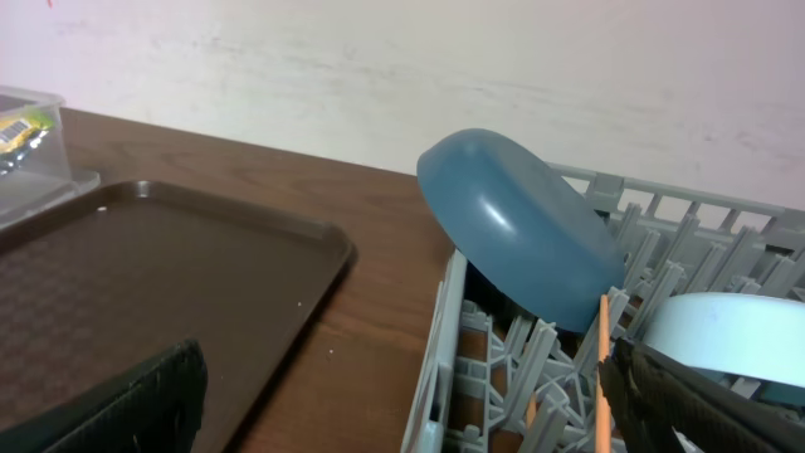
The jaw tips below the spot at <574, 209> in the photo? yes
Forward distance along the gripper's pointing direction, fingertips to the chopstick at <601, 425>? 8.1 centimetres
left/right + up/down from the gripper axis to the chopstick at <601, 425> 10.8 centimetres to the right and 11.6 centimetres down
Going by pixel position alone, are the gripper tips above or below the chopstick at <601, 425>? above
